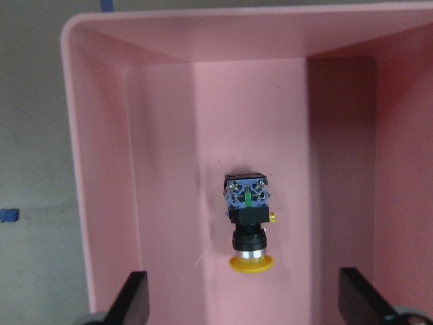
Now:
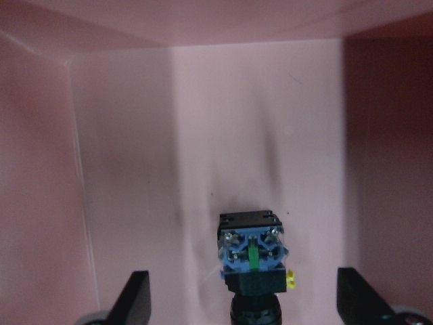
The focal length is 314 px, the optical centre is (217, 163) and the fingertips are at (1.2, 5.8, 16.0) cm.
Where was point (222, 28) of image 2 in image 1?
[228, 52]
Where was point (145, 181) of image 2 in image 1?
[174, 153]
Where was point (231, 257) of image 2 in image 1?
[233, 199]
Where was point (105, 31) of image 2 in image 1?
[150, 52]
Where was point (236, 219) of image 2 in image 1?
[236, 175]
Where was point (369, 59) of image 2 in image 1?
[323, 71]
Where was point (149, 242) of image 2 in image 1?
[176, 196]
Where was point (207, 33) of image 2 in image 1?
[218, 55]
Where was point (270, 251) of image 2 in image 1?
[259, 195]
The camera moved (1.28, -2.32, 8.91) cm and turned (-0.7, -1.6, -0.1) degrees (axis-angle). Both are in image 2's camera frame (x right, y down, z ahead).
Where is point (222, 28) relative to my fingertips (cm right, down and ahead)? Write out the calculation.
Match in image 1: (228, 52)
Lens distortion: small
Without the rotation = (228, 52) rotated by (0.7, 1.6, 0.1) degrees = (237, 48)
Shift in y = 48 - 28 = 20 px
Pixels from centre = 48 - 163 = -115 px
Depth = (focal length · move down - pixels from centre · move ahead) / shift = (314 · (-2.32) - (-115) · 8.91) / 20 = (-728.48 - (-1024.65)) / 20 = 296.17 / 20 = 14.8 cm
Right of the camera = (x - centre x) · depth / focal length = (222 - 217) · 14.8 / 314 = 0.2 cm
Down from the camera = (y - centre y) · depth / focal length = (28 - 163) · 14.8 / 314 = -6.4 cm
Offset = (right, down, depth) - fingertips = (0.2, -6.4, 14.8) - (1.2, 5.8, 16.0) = (-1.0, -12.2, -1.2) cm
Between the fingers? no
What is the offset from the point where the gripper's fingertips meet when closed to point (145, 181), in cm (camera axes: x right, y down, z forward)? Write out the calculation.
Match in image 1: (174, 153)
Lens distortion: small
Without the rotation = (174, 153) rotated by (0.7, 1.6, 0.1) degrees = (183, 149)
Shift in x = 183 - 145 = 38 px
Pixels from centre = 183 - 217 = -34 px
Depth = (focal length · move right - pixels from centre · move ahead) / shift = (314 · 1.28 - (-34) · 8.91) / 38 = (401.92 - (-302.94)) / 38 = 704.86 / 38 = 18.5 cm
Right of the camera = (x - centre x) · depth / focal length = (145 - 217) · 18.5 / 314 = -4.2 cm
Down from the camera = (y - centre y) · depth / focal length = (181 - 163) · 18.5 / 314 = 1.1 cm
Offset = (right, down, depth) - fingertips = (-4.2, 1.1, 18.5) - (1.2, 5.8, 16.0) = (-5.4, -4.7, 2.5) cm
Between the fingers? no
